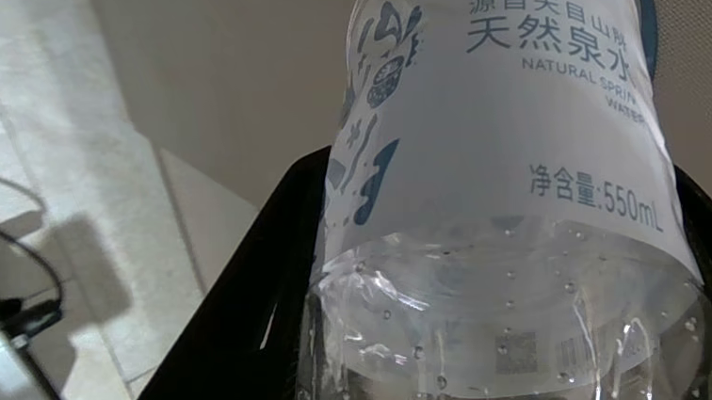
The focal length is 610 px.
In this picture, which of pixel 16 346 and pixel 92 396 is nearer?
pixel 16 346

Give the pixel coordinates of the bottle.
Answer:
(509,134)

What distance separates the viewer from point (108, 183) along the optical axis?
0.80m

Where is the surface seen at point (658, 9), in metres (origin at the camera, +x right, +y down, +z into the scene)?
(0.100, -0.063, 0.191)

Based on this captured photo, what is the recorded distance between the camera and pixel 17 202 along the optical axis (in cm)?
75.2

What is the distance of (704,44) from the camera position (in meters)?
0.18

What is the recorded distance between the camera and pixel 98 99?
0.76 meters

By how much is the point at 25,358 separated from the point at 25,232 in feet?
0.73

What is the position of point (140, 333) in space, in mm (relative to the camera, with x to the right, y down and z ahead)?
(-295, 186, 898)

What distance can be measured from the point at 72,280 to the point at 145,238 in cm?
9.8

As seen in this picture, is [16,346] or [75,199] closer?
[16,346]

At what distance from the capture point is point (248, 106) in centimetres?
48.7

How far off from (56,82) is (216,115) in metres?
0.28

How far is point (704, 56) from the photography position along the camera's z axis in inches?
7.26

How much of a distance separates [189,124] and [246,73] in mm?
172

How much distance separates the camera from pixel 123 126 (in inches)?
30.91

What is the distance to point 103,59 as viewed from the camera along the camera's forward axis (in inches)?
29.26
